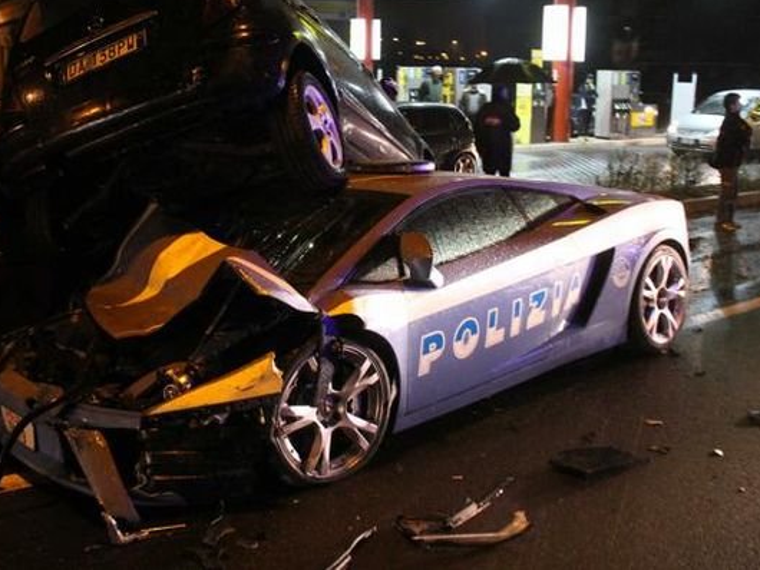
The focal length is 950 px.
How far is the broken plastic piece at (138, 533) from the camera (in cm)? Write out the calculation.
Endpoints: (101, 515), (186, 526)
Real size ≈ 32.3 cm
Size in the image = √((186 − 101)² + (526 − 515)²) = 86 px
Distance from the camera = focal length × real size / size in the image = 950 × 32.3 / 86 = 356.8 cm
